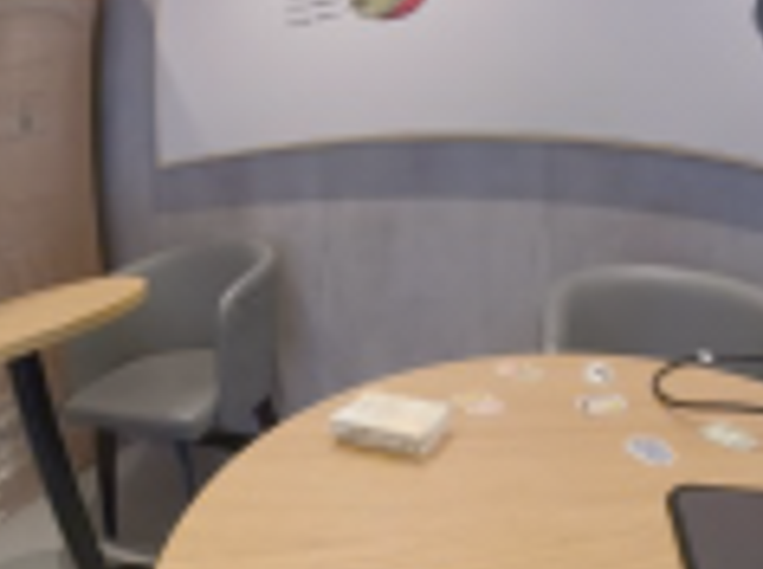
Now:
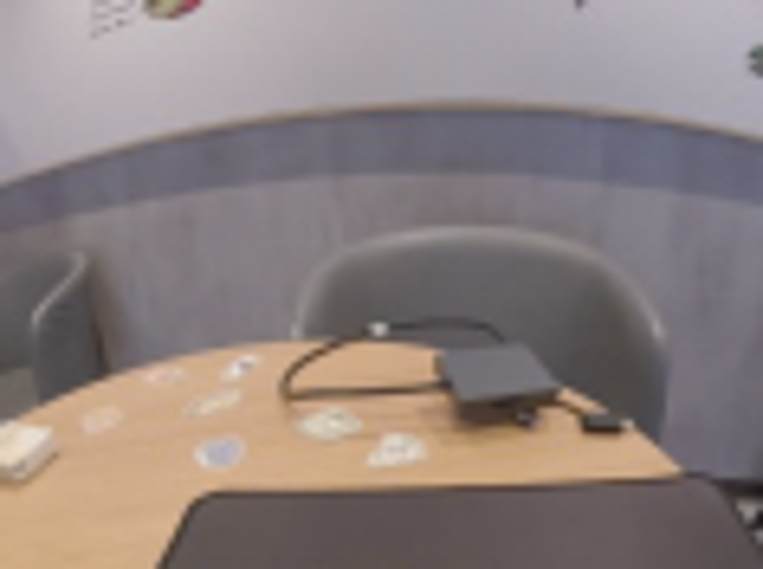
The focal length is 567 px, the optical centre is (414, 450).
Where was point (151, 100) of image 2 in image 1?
[358, 99]
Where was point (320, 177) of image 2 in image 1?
[530, 201]
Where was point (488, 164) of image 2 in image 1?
[693, 210]
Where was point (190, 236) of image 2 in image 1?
[388, 242]
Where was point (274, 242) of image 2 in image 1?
[477, 259]
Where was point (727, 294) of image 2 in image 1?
out of view
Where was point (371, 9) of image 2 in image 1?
[591, 43]
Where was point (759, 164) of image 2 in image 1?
out of view
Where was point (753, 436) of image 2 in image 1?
out of view
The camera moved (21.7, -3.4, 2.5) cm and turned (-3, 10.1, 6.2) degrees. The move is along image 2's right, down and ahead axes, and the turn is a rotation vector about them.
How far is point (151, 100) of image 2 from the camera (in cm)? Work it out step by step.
Same point in image 1: (358, 99)
Lens distortion: too large to triangulate
Depth by eye ≈ 112.3 cm
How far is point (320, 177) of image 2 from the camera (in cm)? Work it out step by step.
Same point in image 1: (530, 201)
Lens distortion: too large to triangulate
Depth by eye ≈ 123.6 cm
